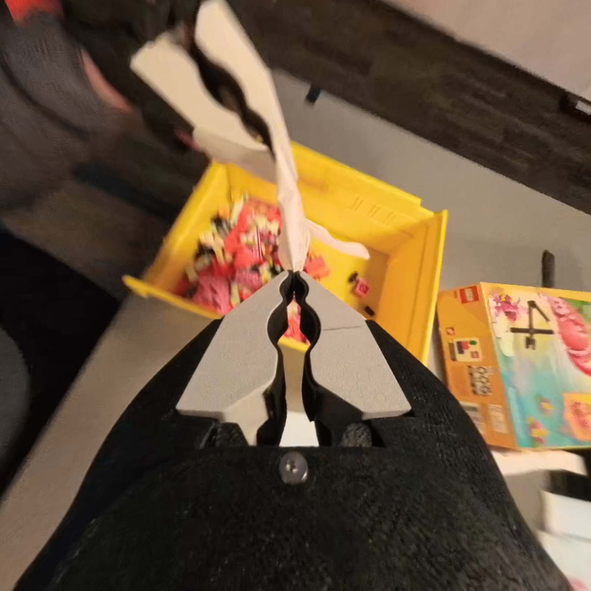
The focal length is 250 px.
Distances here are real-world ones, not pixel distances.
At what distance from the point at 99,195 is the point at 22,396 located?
1026mm

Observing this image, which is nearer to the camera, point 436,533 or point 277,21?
point 436,533

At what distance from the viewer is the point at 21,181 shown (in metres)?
0.228

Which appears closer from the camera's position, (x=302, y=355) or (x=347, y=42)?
(x=302, y=355)

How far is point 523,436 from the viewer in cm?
26.6

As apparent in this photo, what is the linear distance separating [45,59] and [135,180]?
111.1 cm

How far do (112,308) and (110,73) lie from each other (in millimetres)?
356

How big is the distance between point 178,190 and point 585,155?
107.73 inches

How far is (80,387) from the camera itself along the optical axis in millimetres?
266

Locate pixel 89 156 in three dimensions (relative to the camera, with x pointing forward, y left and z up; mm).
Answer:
(233, 194, 131)

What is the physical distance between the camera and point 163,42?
13.5cm

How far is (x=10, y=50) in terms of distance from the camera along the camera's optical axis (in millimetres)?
170

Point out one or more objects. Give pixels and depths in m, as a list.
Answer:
- colourful toy box (518, 361): 0.292 m
- yellow bin (412, 275): 0.304 m

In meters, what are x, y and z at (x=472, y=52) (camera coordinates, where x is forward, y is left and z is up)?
(1.897, -1.355, 1.859)

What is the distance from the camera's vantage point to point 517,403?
0.906 feet

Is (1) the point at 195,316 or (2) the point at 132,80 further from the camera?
(1) the point at 195,316

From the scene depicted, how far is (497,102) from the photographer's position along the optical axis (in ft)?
5.819

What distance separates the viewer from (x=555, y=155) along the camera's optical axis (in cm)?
171.4
